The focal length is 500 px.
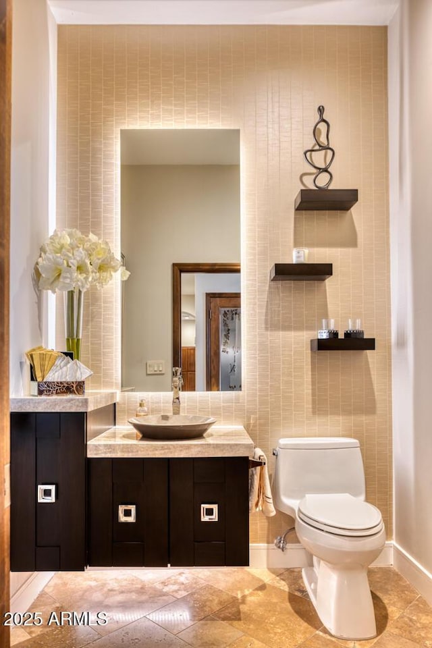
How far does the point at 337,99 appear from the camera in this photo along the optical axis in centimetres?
271

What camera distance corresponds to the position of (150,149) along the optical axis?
267cm

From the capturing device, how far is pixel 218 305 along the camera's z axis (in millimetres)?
2643

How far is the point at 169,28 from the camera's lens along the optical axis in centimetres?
270

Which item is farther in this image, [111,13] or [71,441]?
[111,13]

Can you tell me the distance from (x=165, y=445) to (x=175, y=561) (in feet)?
1.49

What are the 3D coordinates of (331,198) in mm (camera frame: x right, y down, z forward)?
(576, -630, 2525)

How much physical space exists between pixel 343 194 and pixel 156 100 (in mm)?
1110

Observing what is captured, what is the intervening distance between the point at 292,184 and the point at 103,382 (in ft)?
4.72

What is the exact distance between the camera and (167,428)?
6.66 feet

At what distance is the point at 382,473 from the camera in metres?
2.64

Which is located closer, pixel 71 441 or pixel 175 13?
pixel 71 441

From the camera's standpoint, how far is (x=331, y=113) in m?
2.70

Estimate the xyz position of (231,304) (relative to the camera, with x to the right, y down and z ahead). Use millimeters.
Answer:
(80, -101, 2648)

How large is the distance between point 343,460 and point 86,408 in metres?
1.31

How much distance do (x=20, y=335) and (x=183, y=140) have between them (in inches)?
52.2

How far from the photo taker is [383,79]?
8.88 ft

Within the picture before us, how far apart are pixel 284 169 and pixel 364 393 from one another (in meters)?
1.26

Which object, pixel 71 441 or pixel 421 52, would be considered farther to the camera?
pixel 421 52

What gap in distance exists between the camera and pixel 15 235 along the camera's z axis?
6.82 feet

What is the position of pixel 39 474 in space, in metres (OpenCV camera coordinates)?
(-0.67, 0.57, 1.92)
